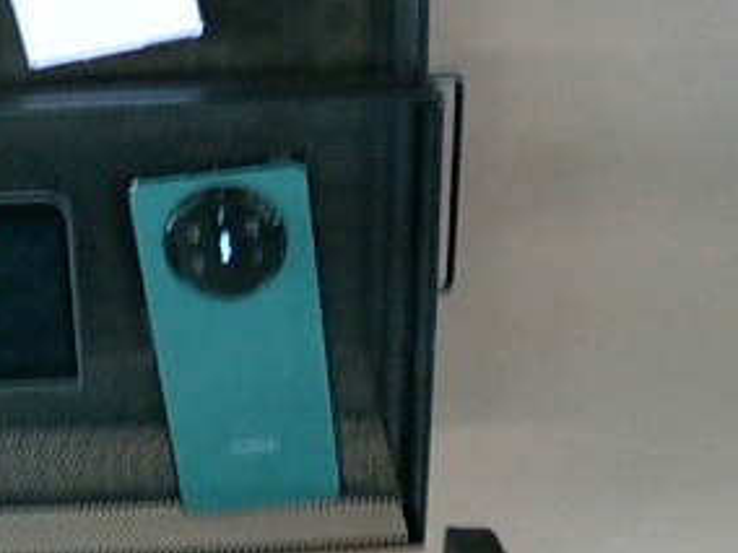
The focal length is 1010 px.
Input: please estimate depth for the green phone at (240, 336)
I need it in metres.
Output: Approximately 0.393 metres.
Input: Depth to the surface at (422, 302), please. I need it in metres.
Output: Approximately 0.405 metres.
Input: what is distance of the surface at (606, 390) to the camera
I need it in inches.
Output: Approximately 23.8 inches.
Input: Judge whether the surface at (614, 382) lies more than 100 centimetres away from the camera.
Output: No.
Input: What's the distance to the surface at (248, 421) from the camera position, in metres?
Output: Approximately 0.412 metres.
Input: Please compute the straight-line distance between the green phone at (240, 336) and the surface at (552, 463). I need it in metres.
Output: Approximately 0.289 metres.
